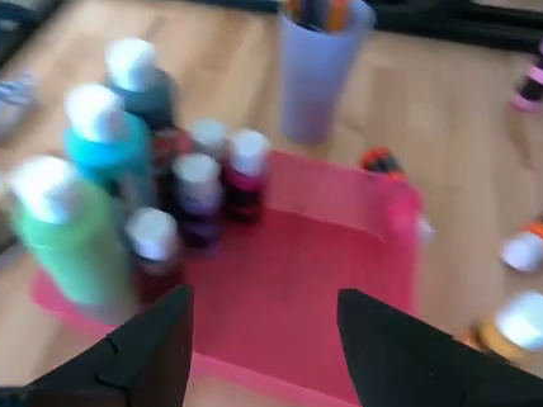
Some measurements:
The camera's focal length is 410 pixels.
Operator question: is the green bottle at 64,213 to the gripper's left in this view? Format: JSON
Answer: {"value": true}
How far ahead of your fingertips is the white cap at 532,321, counting only the way the gripper faces, in cm? Format: JSON
Answer: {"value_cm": 10.5}
On which side, left or right, of the fingers is the white cap at 532,321? Format: JSON
Answer: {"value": "right"}
Camera frame question: should the TCP go up or down to point at the white cap at 532,321? Format: JSON
Answer: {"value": "down"}
Please tell me if, in the camera image, the end effector must shift up or down to be aimed at the teal bottle at 105,133. Format: JSON
Answer: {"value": "up"}
gripper has to go right for the teal bottle at 105,133? Format: JSON
Answer: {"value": false}
How far should I advance the hand so its fingertips are level with the green bottle at 64,213, in cm? Format: JSON
Answer: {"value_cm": 10.3}
